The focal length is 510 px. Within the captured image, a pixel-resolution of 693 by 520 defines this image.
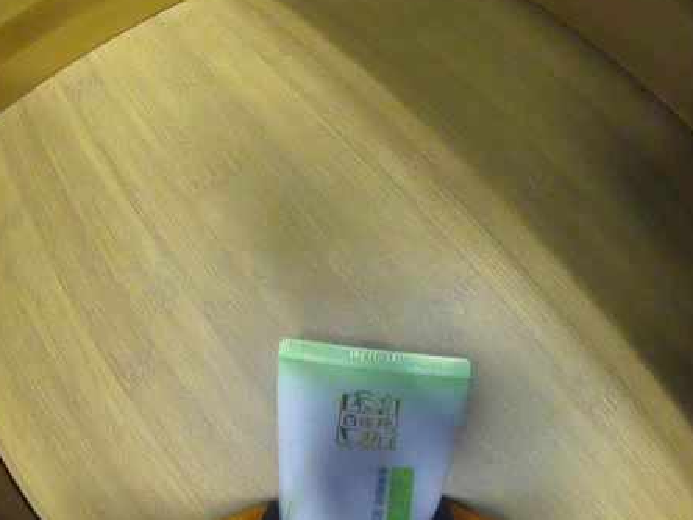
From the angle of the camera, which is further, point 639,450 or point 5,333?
point 5,333

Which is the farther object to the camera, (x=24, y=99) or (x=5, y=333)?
(x=24, y=99)

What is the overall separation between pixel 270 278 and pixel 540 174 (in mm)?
105

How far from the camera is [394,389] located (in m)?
0.12

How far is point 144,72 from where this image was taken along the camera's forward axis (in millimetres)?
200

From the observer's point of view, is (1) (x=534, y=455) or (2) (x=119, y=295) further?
(2) (x=119, y=295)

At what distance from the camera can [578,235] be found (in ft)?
0.55

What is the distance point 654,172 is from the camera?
0.17 metres

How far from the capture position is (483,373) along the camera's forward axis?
15.1 centimetres

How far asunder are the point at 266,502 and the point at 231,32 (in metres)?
0.22

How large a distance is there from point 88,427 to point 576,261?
7.06 inches

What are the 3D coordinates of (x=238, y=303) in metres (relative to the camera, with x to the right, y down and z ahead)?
(-0.035, 0.016, 0.163)

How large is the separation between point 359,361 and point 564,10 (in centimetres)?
20.0

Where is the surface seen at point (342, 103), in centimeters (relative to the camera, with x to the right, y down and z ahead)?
(-0.2, -7.0, 19.1)

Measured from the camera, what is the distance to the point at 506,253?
0.17m

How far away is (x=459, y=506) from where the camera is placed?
0.13m

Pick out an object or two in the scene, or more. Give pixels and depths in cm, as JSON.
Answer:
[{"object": "open light-wood drawer", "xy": [323, 180], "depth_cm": 17.9}]

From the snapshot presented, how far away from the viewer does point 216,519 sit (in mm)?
138
